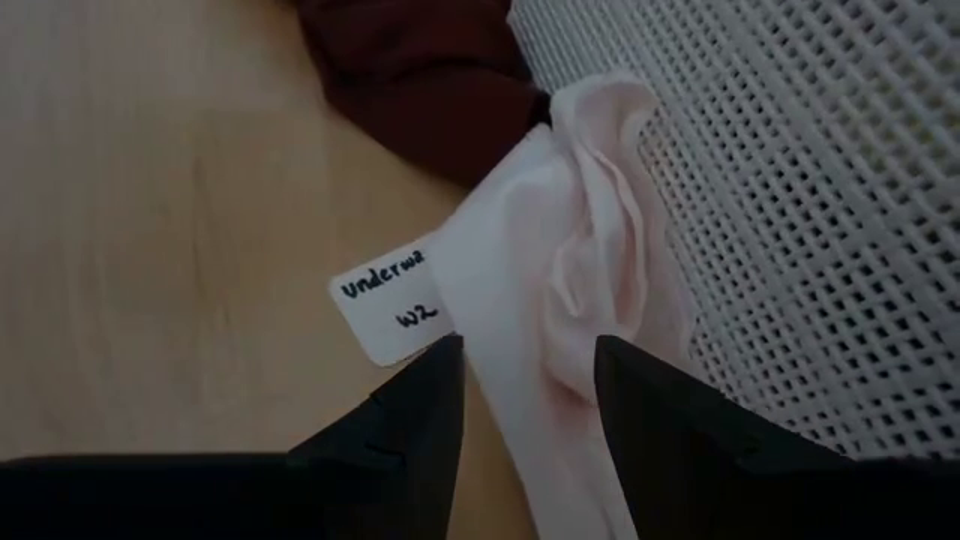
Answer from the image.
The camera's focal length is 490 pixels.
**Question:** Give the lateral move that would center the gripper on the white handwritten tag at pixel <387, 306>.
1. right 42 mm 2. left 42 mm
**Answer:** 2

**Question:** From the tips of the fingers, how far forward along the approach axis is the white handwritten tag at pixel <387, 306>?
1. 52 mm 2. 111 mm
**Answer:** 1

